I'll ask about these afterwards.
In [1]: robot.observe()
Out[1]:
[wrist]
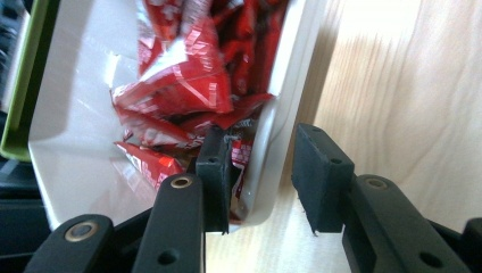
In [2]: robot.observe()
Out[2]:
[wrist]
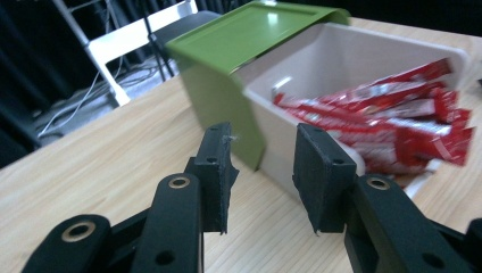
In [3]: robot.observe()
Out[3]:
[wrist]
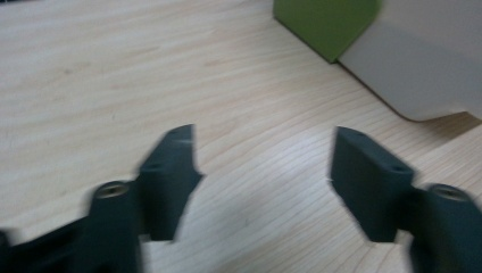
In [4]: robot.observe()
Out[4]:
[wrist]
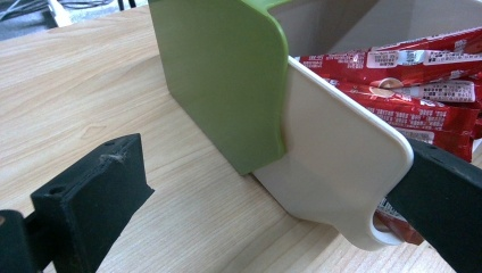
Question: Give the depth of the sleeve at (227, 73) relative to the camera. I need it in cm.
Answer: 13.4

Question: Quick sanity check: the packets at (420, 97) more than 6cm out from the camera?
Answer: Yes

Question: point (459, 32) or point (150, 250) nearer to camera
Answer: point (459, 32)

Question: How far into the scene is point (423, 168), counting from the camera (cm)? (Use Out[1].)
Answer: 10.8

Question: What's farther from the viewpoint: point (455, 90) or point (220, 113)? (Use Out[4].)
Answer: point (220, 113)

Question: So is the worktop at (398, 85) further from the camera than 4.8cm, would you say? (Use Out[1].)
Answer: Yes

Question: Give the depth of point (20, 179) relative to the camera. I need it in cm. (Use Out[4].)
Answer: 18.3

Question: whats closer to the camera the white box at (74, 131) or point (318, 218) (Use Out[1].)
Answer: point (318, 218)

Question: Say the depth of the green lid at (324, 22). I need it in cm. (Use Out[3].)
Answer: 24.1

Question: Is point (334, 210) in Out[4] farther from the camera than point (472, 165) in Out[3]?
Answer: No

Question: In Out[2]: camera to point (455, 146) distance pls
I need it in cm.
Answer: 15.2

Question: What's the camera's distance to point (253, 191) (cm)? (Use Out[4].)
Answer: 18.7

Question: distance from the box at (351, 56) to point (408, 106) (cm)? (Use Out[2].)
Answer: 8.3

